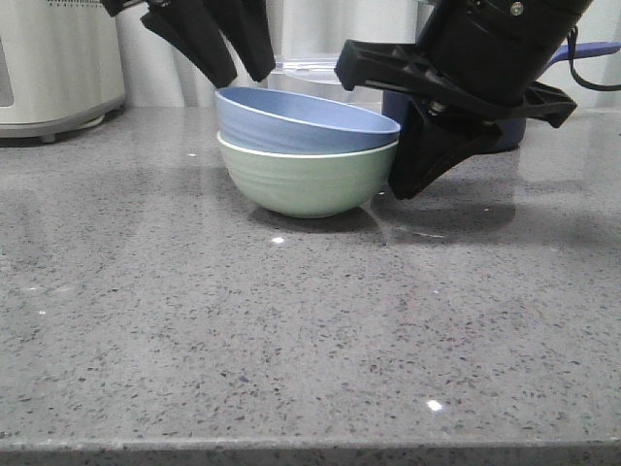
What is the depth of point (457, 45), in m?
0.250
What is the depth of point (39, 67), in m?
0.494
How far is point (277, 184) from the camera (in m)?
0.304
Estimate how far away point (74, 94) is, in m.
0.541
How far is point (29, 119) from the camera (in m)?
0.502
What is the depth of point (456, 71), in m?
0.252
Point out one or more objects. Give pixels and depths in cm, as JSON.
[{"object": "cream toaster", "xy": [61, 70], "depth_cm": 51.7}]
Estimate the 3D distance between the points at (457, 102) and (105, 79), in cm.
52.4
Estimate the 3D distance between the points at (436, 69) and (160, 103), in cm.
58.2
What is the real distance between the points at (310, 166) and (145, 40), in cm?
53.9
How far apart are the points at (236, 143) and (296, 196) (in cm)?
5.2
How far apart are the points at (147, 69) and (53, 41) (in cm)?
22.5
